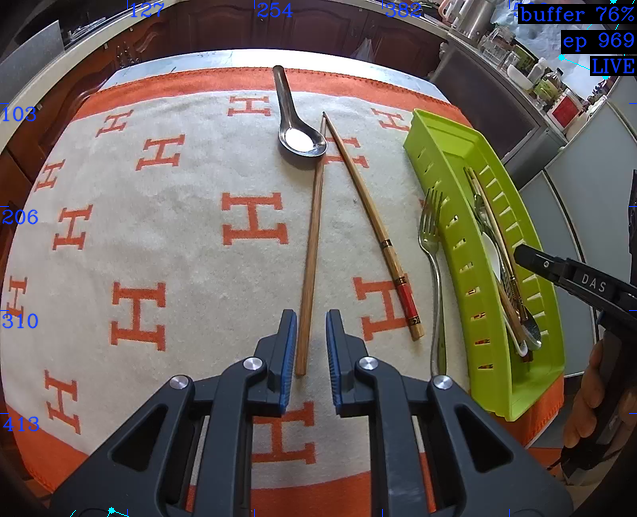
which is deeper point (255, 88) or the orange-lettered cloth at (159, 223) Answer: point (255, 88)
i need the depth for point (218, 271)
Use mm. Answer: 153 mm
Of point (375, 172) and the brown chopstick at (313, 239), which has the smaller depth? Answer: the brown chopstick at (313, 239)
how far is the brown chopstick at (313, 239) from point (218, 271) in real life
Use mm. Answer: 69 mm
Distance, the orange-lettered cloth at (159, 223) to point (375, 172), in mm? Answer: 192 mm
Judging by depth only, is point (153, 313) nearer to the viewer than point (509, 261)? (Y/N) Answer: Y
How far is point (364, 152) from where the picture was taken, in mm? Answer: 229 mm
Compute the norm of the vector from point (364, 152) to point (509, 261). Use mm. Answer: 197 mm
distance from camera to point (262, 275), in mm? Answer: 158 mm
